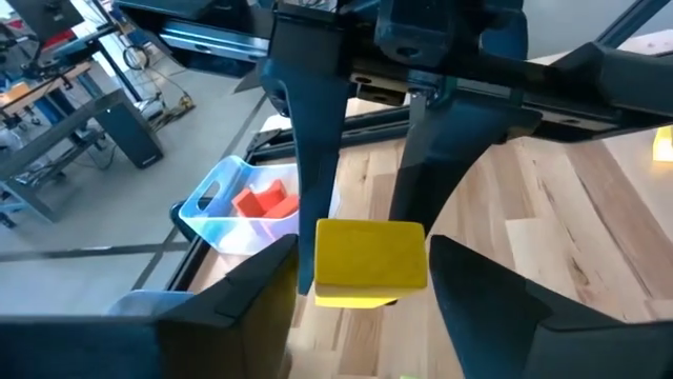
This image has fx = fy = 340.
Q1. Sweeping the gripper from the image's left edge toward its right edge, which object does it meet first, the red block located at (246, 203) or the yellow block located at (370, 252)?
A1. The red block

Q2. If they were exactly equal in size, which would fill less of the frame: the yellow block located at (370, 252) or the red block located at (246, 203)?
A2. The red block

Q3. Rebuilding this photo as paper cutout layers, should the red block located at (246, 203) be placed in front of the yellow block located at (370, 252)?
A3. No

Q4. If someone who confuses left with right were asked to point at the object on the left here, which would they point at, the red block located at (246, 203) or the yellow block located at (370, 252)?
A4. The yellow block

